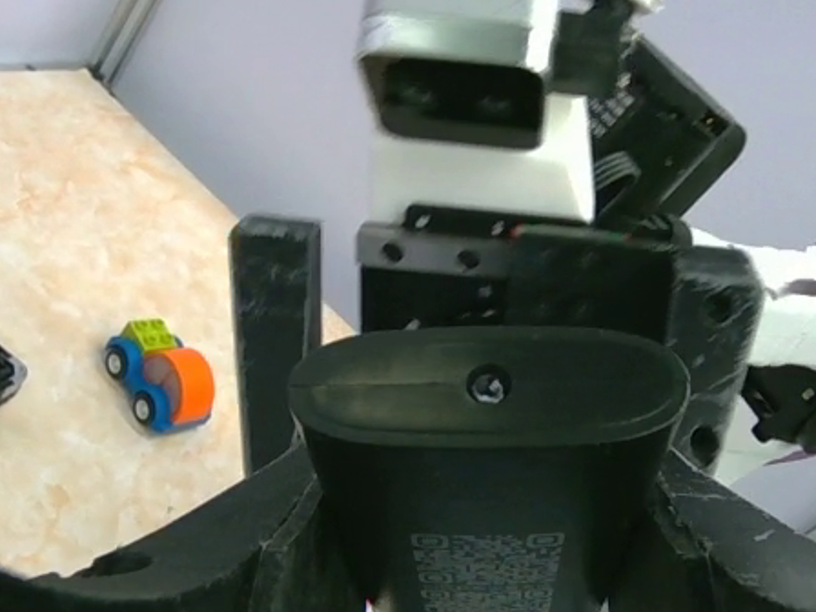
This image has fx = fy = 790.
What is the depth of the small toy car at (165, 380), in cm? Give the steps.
Real span ~ 10.2 cm
Opposite edges: (131, 323), (193, 426)
Apparent span = sqrt((193 - 131)**2 + (426 - 323)**2) = 120 px
Distance from the camera = focal length * real span / apparent span = 790 * 10.2 / 120 = 67.1 cm
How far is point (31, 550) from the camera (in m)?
0.507
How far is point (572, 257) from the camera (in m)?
0.199
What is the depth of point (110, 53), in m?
0.979
